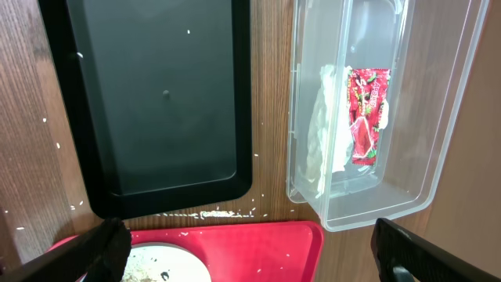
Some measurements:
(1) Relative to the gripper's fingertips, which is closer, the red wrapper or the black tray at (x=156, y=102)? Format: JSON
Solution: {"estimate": "black tray"}
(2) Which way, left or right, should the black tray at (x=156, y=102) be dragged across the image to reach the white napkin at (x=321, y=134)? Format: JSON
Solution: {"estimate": "right"}
